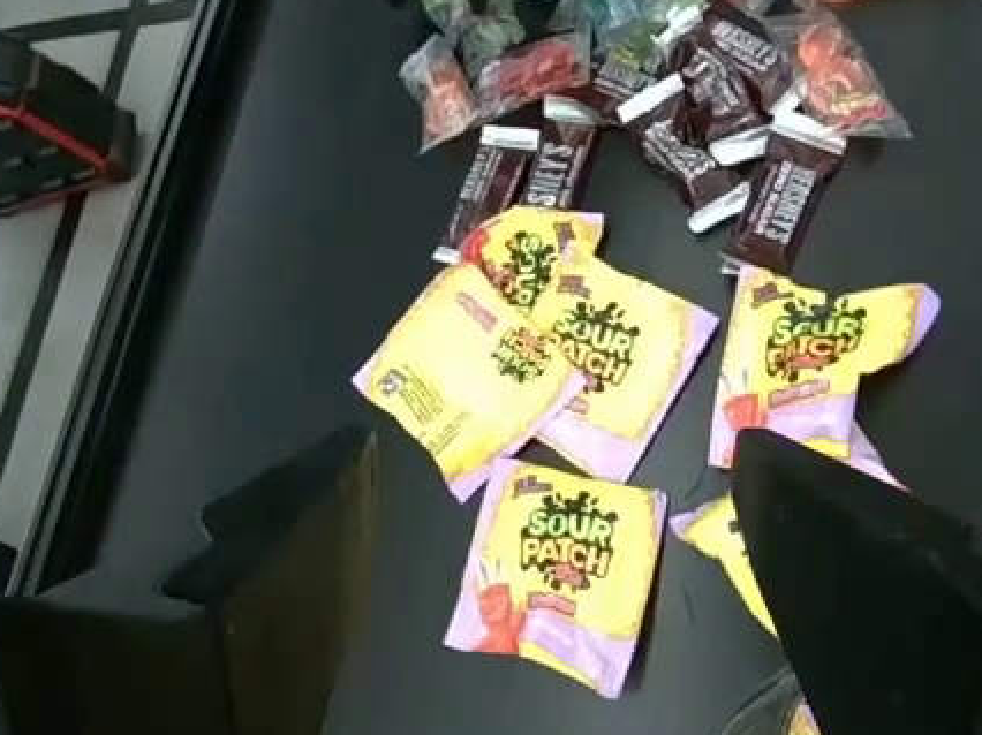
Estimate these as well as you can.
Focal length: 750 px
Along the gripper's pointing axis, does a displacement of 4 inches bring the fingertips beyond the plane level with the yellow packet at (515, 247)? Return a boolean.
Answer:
False
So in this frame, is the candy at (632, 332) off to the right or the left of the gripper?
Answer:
right
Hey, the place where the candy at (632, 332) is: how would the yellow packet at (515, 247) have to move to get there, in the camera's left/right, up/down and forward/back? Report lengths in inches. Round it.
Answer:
right 2 / down 2 / back 1
